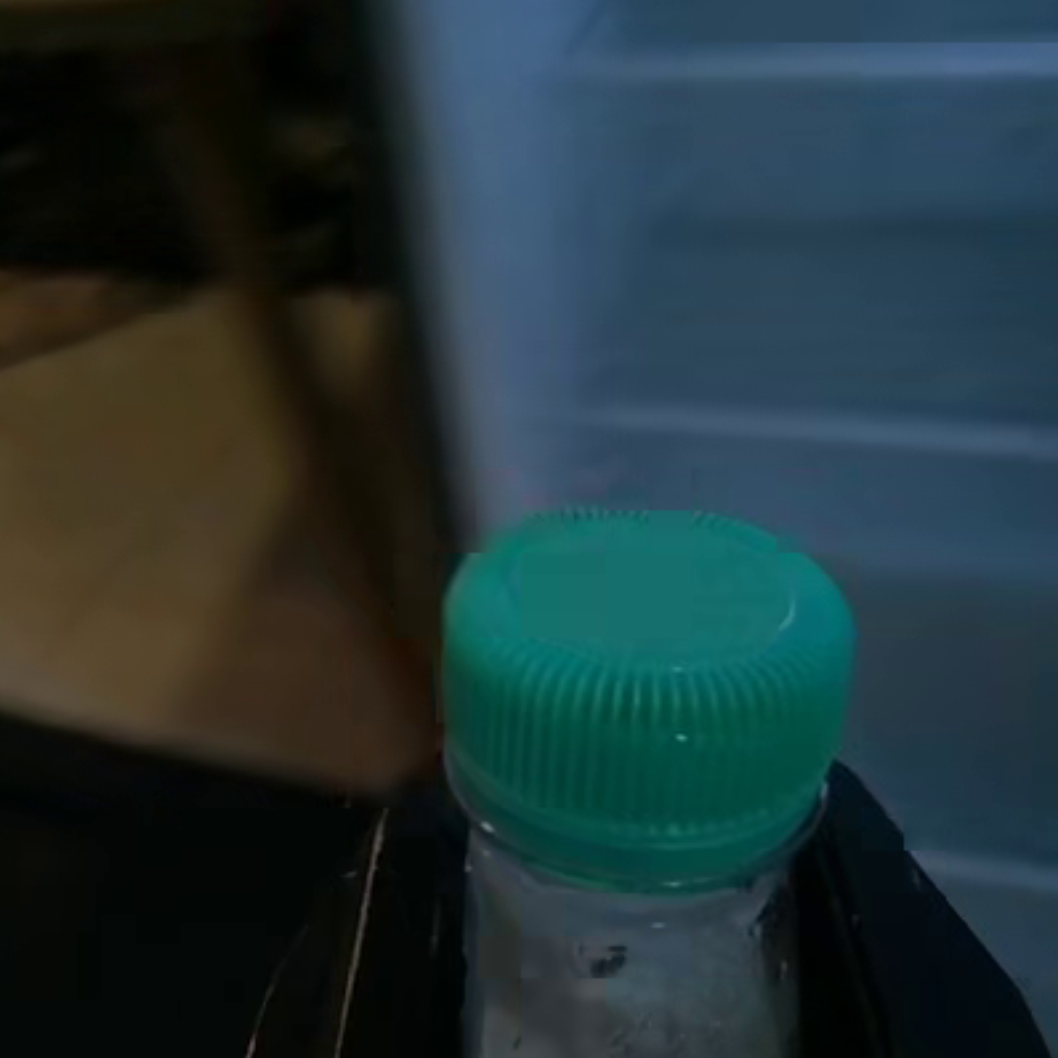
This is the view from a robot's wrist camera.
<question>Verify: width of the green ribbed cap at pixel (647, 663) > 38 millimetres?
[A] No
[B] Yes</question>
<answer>A</answer>
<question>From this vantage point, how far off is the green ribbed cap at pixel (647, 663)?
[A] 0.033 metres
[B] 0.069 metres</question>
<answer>B</answer>
